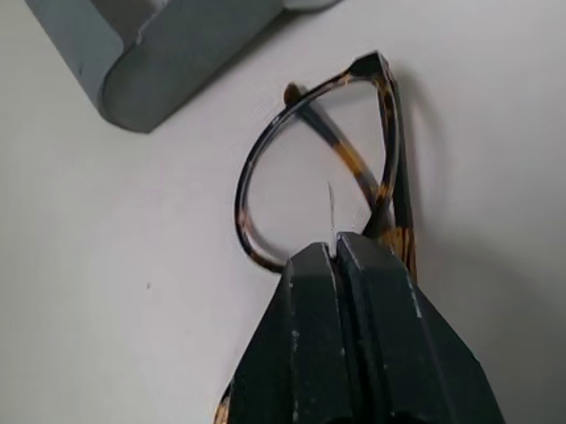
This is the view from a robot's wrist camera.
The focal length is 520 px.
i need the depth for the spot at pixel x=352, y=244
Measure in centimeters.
8.7 centimeters
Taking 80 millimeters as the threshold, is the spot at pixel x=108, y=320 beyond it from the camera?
yep
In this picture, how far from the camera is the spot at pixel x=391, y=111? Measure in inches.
5.9 inches
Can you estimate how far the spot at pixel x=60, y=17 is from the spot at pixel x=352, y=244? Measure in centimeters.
12.2 centimeters
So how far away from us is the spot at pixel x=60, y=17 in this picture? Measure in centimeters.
15.7 centimeters
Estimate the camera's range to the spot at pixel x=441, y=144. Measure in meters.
0.147 meters
